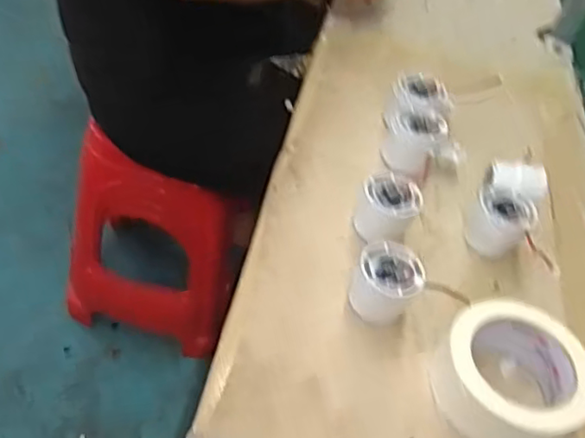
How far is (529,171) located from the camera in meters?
0.631

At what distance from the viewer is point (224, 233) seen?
103.1cm

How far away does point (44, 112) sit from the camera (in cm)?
176.1

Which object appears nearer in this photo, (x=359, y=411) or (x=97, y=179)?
(x=359, y=411)

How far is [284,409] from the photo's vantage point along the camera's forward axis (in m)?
0.463

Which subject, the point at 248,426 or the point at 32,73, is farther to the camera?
the point at 32,73

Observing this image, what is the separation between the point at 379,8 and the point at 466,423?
23.60 inches

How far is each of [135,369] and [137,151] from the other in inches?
20.16

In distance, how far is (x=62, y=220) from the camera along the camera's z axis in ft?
4.785

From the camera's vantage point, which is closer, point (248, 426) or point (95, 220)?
point (248, 426)

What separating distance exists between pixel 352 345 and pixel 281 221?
0.471ft

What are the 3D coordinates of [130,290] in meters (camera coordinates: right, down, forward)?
(-0.318, 0.140, 1.186)

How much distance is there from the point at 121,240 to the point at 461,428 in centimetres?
100.1

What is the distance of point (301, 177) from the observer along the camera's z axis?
0.639m

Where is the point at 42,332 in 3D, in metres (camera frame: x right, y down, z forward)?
(-0.540, 0.244, 1.291)

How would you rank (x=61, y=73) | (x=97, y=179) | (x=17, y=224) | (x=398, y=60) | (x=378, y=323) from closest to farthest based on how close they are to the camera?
(x=378, y=323) → (x=398, y=60) → (x=97, y=179) → (x=17, y=224) → (x=61, y=73)

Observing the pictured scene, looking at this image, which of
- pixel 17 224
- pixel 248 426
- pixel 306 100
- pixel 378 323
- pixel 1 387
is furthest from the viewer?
pixel 17 224

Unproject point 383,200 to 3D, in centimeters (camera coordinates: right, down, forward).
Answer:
(8.1, -1.6, 56.8)

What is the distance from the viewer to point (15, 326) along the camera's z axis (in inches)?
50.74

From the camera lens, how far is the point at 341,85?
760 mm

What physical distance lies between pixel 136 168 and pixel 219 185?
14.0 centimetres

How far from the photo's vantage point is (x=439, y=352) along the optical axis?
20.72 inches

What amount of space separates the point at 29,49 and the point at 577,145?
1769 mm
